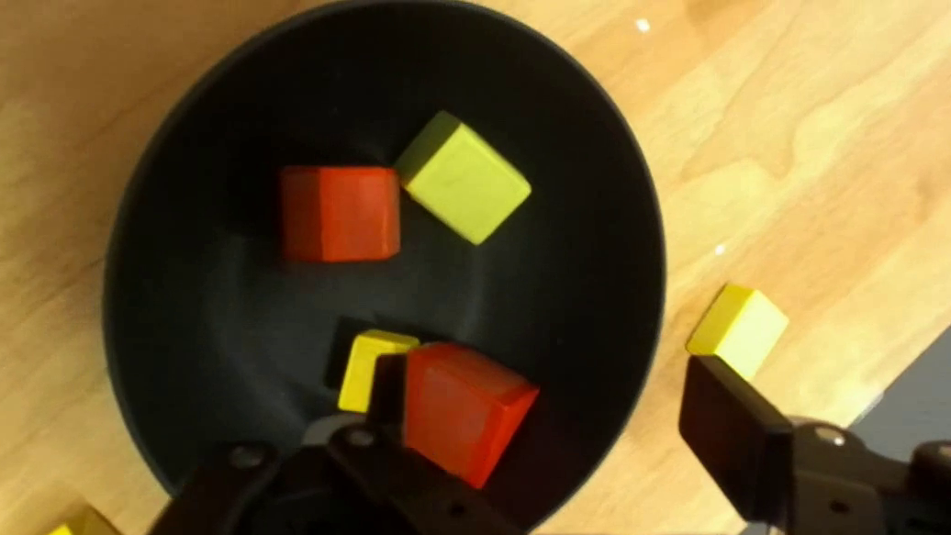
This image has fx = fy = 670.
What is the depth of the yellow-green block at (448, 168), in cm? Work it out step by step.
True size ≈ 4.1 cm
Opposite edges: (415, 138), (504, 220)
Size in the image = √((504 − 415)² + (220 − 138)²) = 121 px
Depth = focal length × true size / size in the image = 670 × 4.1 / 121 = 22.7 cm
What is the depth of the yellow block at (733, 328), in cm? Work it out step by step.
True size ≈ 3.4 cm
Opposite edges: (708, 311), (769, 352)
Size in the image = √((769 − 708)² + (352 − 311)²) = 73 px
Depth = focal length × true size / size in the image = 670 × 3.4 / 73 = 31.2 cm
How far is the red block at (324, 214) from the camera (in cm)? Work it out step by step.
True size ≈ 3.6 cm
Opposite edges: (283, 214), (398, 214)
Size in the image = 398 − 283 = 115 px
Depth = focal length × true size / size in the image = 670 × 3.6 / 115 = 21.0 cm
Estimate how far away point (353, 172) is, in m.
0.202
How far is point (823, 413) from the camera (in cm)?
37.0
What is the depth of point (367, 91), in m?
0.211
